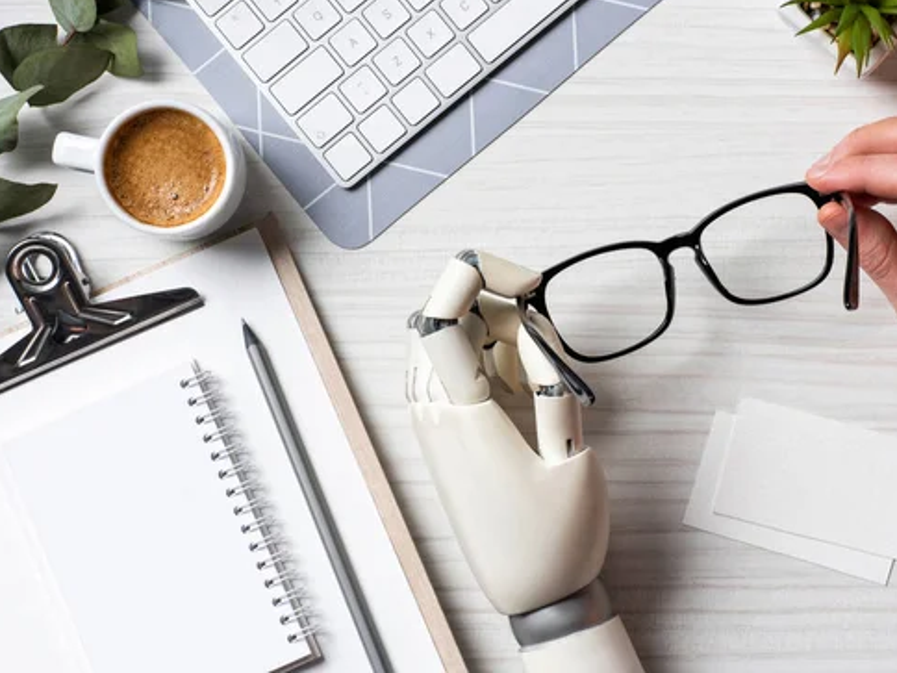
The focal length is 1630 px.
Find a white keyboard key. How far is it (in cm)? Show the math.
Position in the image: (306, 80)
Opposite edges: (278, 102), (334, 60)
Span in pixels = sqrt((334 - 278)**2 + (102 - 60)**2) = 70 px
True span ~ 2.9 cm
Depth = focal length * true span / span in pixels = 1630 * 2.9 / 70 = 67.5 cm
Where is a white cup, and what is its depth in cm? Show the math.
Position in the image: (101, 145)
Opposite edges: (54, 143), (243, 193)
Span in pixels = sqrt((243 - 54)**2 + (193 - 143)**2) = 196 px
True span ~ 7.9 cm
Depth = focal length * true span / span in pixels = 1630 * 7.9 / 196 = 65.7 cm
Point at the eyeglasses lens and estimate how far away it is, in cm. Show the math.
Position in the image: (766, 247)
Opposite edges: (708, 260), (823, 234)
Span in pixels = sqrt((823 - 708)**2 + (260 - 234)**2) = 118 px
True span ~ 5.0 cm
Depth = focal length * true span / span in pixels = 1630 * 5.0 / 118 = 69.1 cm
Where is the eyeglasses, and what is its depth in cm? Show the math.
Position in the image: (723, 254)
Opposite edges: (523, 317), (853, 221)
Span in pixels = sqrt((853 - 523)**2 + (317 - 221)**2) = 344 px
True span ~ 14.5 cm
Depth = focal length * true span / span in pixels = 1630 * 14.5 / 344 = 68.7 cm
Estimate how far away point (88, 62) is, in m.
0.680
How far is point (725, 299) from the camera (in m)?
0.688
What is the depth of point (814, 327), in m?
0.689
